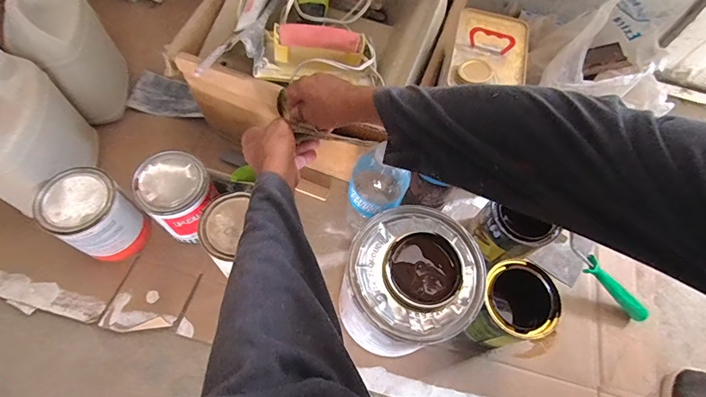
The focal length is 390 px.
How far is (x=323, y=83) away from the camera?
50.3cm

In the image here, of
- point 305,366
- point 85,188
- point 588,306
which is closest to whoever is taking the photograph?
point 305,366

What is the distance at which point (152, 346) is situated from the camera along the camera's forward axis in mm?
591

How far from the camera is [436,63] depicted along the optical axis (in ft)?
2.167

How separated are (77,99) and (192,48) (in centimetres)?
24.1

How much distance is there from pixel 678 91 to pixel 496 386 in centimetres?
86.2

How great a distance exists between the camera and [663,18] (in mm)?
873

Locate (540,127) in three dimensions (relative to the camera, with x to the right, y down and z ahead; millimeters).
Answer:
(152, -57, 315)

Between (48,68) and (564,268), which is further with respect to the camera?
(564,268)

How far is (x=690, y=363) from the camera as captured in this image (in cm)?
67.1

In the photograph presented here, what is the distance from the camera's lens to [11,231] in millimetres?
665

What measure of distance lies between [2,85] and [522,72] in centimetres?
72.6

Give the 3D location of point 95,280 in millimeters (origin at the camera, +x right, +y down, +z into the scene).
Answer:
(-418, 133, 631)

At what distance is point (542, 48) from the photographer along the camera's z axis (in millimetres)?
788

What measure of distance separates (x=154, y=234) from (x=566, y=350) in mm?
711

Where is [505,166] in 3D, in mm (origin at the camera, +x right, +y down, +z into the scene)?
(138, -29, 351)

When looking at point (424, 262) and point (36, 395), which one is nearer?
point (424, 262)

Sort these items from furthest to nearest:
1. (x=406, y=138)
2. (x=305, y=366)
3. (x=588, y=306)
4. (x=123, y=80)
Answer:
1. (x=123, y=80)
2. (x=588, y=306)
3. (x=406, y=138)
4. (x=305, y=366)

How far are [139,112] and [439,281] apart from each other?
0.680 m

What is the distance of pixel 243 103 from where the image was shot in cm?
60.5

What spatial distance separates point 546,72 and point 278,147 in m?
0.545

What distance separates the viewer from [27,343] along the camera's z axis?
1.924ft

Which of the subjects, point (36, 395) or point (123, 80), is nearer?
point (36, 395)
